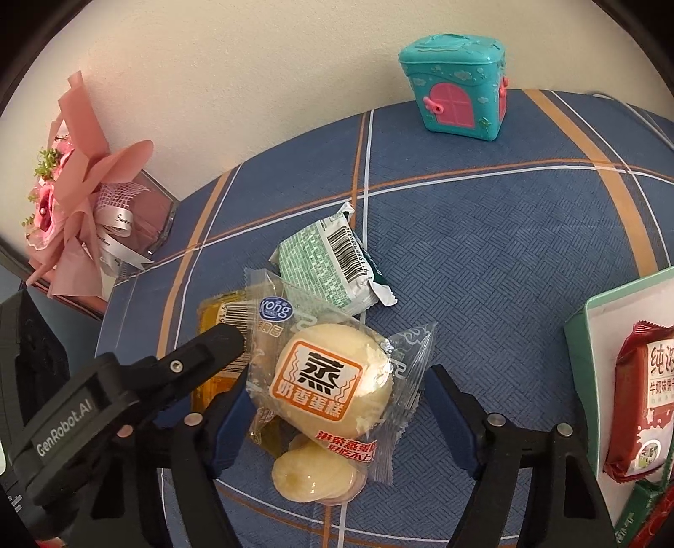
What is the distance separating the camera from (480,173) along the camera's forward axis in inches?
5.85

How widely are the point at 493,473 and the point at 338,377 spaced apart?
6.4cm

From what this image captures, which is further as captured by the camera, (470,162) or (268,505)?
(470,162)

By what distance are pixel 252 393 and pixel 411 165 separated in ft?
0.614

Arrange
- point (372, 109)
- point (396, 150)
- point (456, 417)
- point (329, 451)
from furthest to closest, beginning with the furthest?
point (372, 109)
point (396, 150)
point (329, 451)
point (456, 417)

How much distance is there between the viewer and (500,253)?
0.124m

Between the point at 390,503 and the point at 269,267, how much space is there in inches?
7.07

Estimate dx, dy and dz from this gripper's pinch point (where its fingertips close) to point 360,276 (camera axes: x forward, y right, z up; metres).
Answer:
(0.003, 0.008, 0.047)

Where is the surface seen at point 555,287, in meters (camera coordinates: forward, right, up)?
(0.103, 0.114, 0.005)

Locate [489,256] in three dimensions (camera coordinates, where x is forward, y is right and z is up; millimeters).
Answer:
(126, 82, 22)

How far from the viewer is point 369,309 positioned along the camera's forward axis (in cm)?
14.8

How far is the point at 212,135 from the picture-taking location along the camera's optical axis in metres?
0.280

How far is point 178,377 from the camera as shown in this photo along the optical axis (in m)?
0.083

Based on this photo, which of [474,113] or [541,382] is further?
[474,113]

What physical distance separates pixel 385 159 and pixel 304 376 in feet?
0.602

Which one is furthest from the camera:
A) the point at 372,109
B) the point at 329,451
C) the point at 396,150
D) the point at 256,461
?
the point at 372,109

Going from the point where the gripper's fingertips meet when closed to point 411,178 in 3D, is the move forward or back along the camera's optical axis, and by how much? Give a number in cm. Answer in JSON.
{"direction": "forward", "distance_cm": 4.3}

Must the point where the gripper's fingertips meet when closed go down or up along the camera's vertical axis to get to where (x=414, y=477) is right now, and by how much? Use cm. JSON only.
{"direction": "down", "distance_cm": 5.3}

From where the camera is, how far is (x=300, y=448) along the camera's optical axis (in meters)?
0.108

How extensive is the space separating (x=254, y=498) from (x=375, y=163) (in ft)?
0.888

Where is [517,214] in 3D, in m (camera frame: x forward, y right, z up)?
(0.126, 0.108, 0.050)

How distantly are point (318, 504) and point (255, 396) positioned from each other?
8.4 centimetres

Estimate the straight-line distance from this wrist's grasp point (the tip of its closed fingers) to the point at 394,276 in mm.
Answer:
59

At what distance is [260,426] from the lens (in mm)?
120

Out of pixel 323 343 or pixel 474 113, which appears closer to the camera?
pixel 323 343

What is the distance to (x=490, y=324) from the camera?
0.376ft

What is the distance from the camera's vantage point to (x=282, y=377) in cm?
9.4
